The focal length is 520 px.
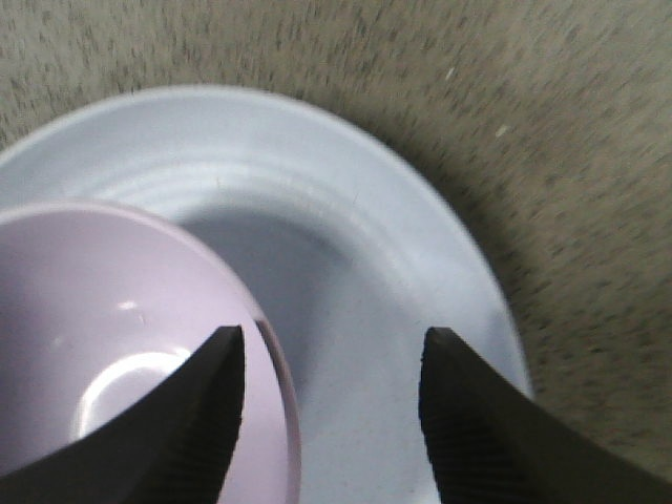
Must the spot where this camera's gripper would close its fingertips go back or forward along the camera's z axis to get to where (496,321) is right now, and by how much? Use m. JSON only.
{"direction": "forward", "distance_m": 0.040}

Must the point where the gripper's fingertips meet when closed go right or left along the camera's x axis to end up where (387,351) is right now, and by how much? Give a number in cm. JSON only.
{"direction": "right", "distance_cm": 1.9}

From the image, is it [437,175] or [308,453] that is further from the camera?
[437,175]

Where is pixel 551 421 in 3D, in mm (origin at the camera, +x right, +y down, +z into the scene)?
(33, 29, 80)

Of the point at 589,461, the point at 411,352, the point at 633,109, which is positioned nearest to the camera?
the point at 589,461

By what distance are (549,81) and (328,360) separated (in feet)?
0.458

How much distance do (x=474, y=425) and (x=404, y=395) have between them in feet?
0.312

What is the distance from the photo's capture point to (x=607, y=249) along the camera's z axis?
19.1 centimetres

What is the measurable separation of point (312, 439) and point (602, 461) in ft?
0.416

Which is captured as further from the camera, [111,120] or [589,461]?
[111,120]

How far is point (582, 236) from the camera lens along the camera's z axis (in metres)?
0.192

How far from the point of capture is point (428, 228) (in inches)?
6.78

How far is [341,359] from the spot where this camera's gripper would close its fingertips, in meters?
0.066

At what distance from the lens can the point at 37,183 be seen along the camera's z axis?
19.4 centimetres

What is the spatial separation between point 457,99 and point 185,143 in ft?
0.355

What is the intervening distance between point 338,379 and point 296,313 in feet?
0.091

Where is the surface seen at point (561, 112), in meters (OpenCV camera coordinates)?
(0.089, -0.048, 0.205)

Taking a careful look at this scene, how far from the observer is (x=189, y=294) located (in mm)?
167

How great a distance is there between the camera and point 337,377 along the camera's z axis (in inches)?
7.22

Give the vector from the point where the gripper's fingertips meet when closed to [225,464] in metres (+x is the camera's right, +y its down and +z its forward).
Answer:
(-0.021, 0.015, -0.017)

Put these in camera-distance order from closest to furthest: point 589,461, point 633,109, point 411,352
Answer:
point 589,461, point 411,352, point 633,109

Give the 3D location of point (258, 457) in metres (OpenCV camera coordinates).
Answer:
(-0.021, 0.063, 0.147)

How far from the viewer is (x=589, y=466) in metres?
0.067

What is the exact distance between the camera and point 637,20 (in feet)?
0.689

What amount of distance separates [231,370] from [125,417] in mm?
27

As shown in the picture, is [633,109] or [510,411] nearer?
[510,411]

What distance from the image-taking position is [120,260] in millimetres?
167
